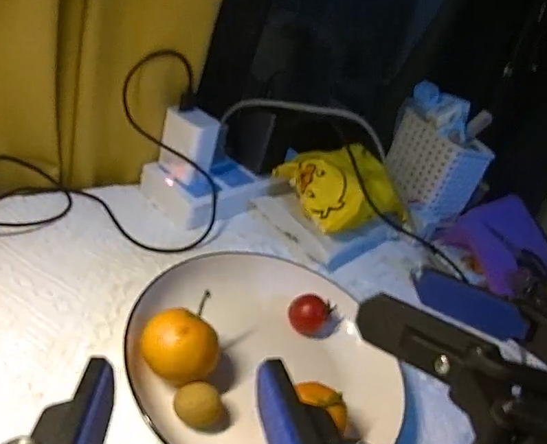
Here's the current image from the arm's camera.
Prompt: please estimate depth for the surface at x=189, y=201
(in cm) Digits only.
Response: 34

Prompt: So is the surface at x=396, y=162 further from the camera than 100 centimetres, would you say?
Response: no

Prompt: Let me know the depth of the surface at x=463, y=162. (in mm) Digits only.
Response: 453

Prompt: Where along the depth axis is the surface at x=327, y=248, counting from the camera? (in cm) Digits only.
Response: 36

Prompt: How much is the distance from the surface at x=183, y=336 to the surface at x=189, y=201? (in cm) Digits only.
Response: 16

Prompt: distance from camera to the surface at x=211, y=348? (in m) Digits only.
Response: 0.21

